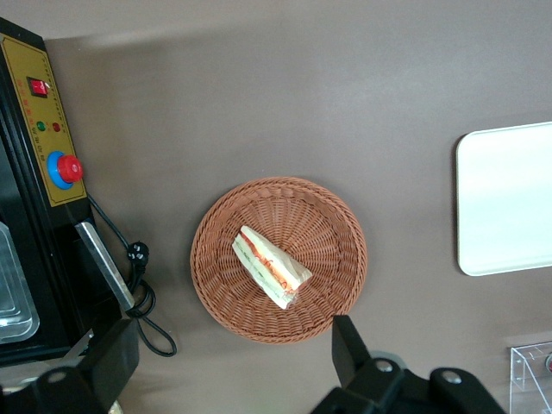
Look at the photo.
Question: If the image were rotated by 180 degrees, would the basket weave lie to the left or right of the red stop button @ column 70, row 168?
Answer: left

Question: If a robot used the red stop button @ column 70, row 168's position as its estimate of where the basket weave is, which way would that estimate be off in the image, right or left?
Answer: left

Question: Which word should go in the gap of 'in real life, the basket weave is ___ than the red stop button @ column 70, row 168', smaller or bigger?
Answer: bigger

Question: Suppose the basket weave gets the label 'smaller item' and the red stop button @ column 70, row 168 gets 'larger item'. Is that labeling mistaken?
Answer: yes

